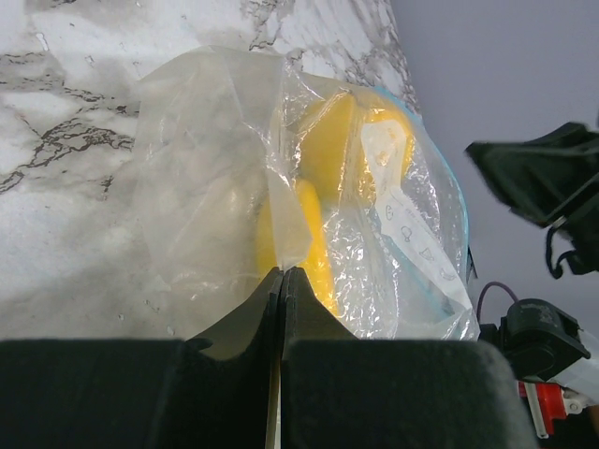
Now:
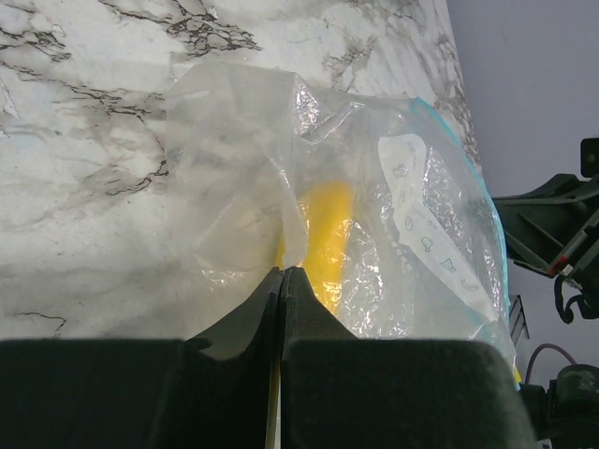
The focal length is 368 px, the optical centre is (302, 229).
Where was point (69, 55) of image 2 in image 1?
out of view
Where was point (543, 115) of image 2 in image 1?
[476, 57]
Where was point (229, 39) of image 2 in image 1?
out of view
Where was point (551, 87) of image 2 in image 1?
[483, 27]
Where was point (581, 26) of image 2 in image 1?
out of view
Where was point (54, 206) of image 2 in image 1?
out of view
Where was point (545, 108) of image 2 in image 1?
[478, 50]
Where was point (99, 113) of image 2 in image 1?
out of view
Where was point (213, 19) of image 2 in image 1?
out of view
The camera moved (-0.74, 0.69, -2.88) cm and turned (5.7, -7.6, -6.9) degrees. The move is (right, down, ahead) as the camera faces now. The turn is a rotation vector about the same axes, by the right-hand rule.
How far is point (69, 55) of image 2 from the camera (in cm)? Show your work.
Match in image 1: out of view, so can't triangulate
Estimated depth ≈ 14.5 cm
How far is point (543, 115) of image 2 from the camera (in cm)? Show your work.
Match in image 1: (476, 57)
Lens distortion: small
Without the rotation = (476, 57) rotated by (-5.7, 7.6, 6.9) degrees = (550, 114)
Disparity in x = 550 - 543 = 7 px, too small to triangulate
Estimated depth ≈ 62.6 cm
